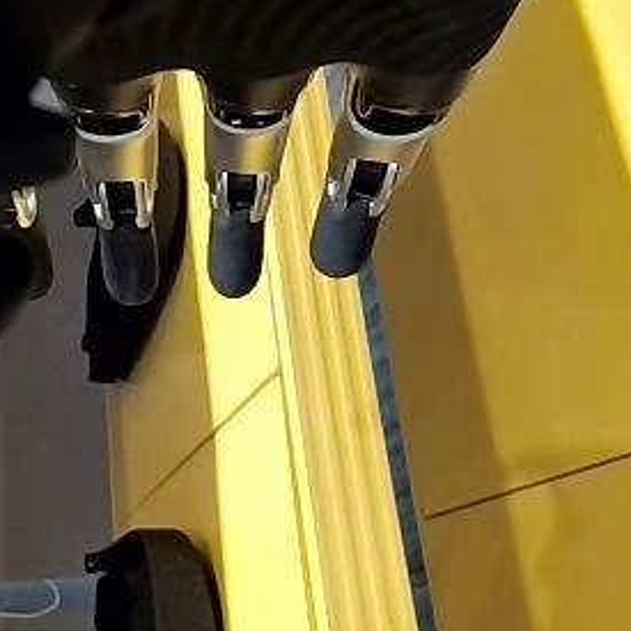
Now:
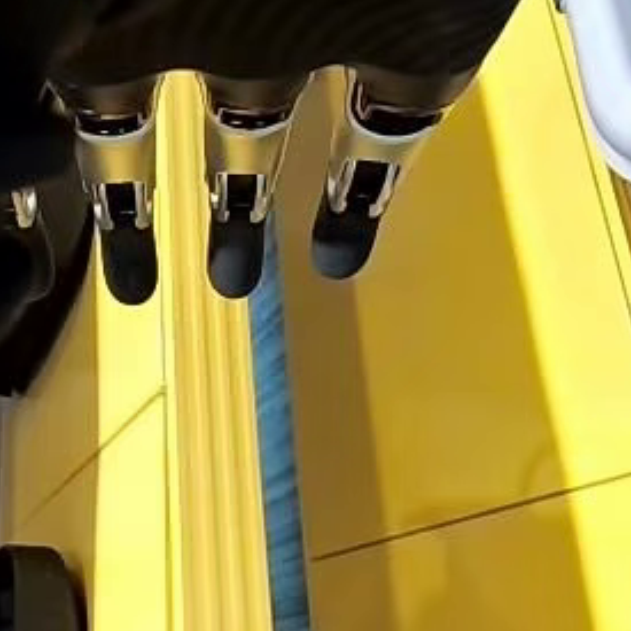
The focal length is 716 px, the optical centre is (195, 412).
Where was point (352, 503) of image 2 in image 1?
[465, 457]
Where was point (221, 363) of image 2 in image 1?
[336, 337]
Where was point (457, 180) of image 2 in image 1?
[559, 106]
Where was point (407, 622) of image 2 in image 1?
[535, 575]
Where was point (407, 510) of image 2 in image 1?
[527, 461]
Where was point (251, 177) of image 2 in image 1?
on the gripper
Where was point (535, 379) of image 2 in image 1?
out of view
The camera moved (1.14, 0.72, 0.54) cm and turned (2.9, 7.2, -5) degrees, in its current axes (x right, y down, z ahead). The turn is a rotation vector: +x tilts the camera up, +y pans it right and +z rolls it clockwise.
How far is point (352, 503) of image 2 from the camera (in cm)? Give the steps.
In image 1: (465, 457)
Lens distortion: small
Corrected for the turn = (465, 457) rotated by (-2.9, -7.2, 5) degrees = (361, 510)
Shift in x = 361 − 352 = 9 px, too small to triangulate
Depth by eye ≈ 75.4 cm
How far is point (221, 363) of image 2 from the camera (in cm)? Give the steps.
In image 1: (336, 337)
Lens distortion: small
Corrected for the turn = (336, 337) rotated by (-2.9, -7.2, 5) degrees = (248, 383)
Shift in x = 248 − 221 = 27 px
Pixels from centre = 248 − 195 = 53 px
Depth = (focal length × move right − pixels from centre × move ahead) ÷ shift = (716 × 1.14 − 53 × 0.54) ÷ 27 = (816.24 − 28.62) ÷ 27 = 787.62 ÷ 27 = 29.2 cm
